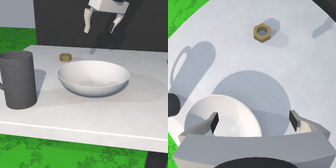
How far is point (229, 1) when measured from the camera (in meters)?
0.306

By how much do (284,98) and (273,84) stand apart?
0.039 metres

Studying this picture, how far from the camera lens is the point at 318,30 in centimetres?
27.2

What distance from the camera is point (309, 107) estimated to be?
26.4 cm

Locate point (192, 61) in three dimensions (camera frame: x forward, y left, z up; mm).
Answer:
(305, 156, 59)

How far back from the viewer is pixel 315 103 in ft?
0.863

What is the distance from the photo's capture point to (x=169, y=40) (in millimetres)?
322

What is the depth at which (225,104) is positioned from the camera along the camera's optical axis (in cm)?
26.8

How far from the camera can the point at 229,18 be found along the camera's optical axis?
11.85 inches

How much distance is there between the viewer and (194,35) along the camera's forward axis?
0.310m

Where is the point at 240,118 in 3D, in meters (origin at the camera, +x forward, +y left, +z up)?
(0.274, 0.026, -0.078)

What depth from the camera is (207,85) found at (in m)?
0.295

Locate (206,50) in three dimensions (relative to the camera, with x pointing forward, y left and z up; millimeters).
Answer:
(302, 117, 85)
